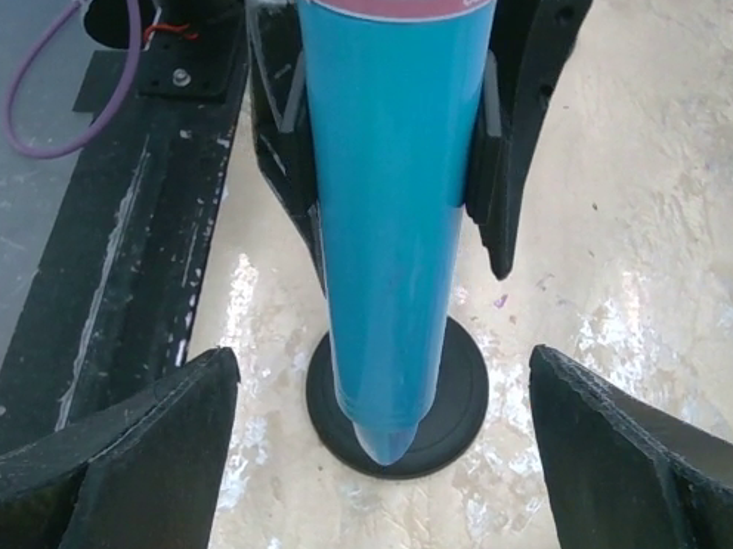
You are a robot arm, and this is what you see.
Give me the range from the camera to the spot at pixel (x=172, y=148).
Around 48.2 centimetres.
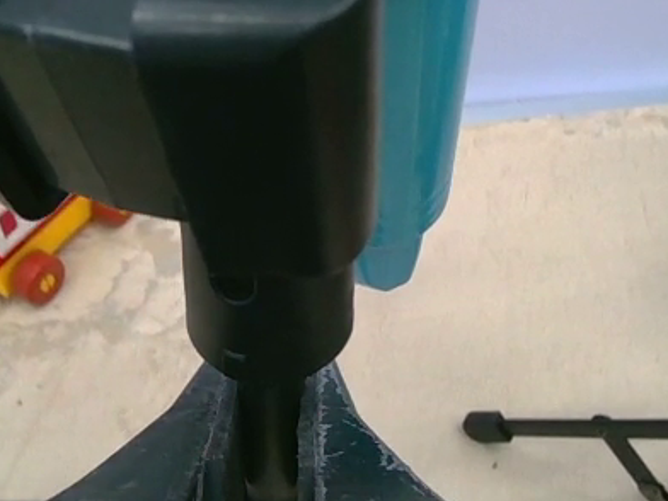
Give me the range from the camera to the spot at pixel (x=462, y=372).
Around 36.9 centimetres.
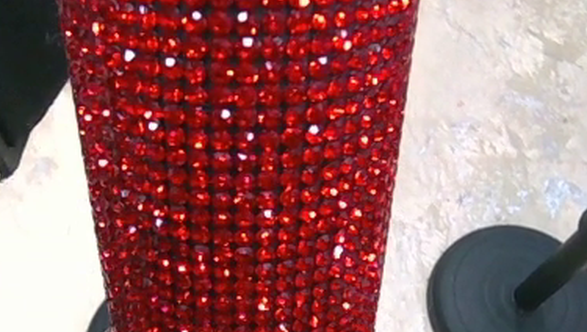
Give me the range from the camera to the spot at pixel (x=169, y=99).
Around 6.4 centimetres.
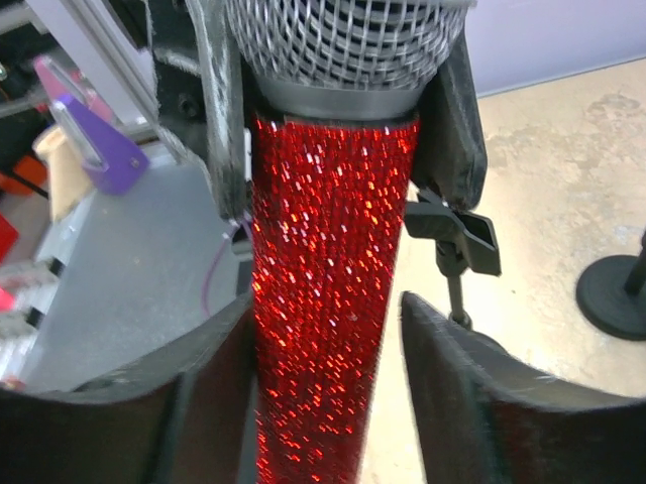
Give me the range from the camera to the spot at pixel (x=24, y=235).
Around 234.3 centimetres.
